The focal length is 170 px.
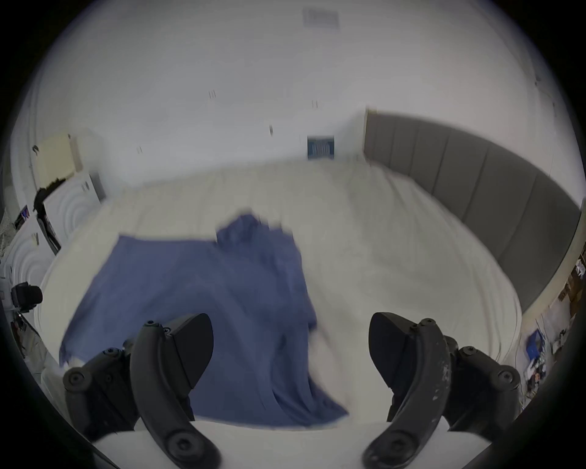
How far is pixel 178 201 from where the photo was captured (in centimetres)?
60.1

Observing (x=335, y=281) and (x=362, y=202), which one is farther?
(x=362, y=202)

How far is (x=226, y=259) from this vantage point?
1.162 feet

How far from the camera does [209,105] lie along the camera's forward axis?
0.777 m

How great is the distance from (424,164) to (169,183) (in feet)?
4.179

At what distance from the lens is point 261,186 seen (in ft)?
2.138

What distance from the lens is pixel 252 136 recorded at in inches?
37.13

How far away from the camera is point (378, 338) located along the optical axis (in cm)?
7.7

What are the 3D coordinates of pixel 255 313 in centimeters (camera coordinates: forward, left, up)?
(26.4, 6.2, -12.9)

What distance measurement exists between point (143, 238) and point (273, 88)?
1.007 metres

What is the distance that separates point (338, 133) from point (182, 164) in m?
1.070

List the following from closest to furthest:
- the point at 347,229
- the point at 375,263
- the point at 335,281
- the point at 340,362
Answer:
the point at 340,362
the point at 335,281
the point at 375,263
the point at 347,229

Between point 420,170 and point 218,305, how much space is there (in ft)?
2.425

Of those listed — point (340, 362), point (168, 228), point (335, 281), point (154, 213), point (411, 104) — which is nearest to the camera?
point (340, 362)

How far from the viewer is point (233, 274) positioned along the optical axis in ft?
1.063

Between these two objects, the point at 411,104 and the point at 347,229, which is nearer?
the point at 347,229

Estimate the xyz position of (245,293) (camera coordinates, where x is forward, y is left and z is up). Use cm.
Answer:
(27.3, 8.0, -9.8)

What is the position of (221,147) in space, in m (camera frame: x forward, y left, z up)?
(0.958, 0.457, 0.555)

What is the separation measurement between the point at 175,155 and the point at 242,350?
1234mm

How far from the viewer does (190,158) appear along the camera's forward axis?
956 mm

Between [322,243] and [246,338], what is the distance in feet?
0.825

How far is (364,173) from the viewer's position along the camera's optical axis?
27.98 inches
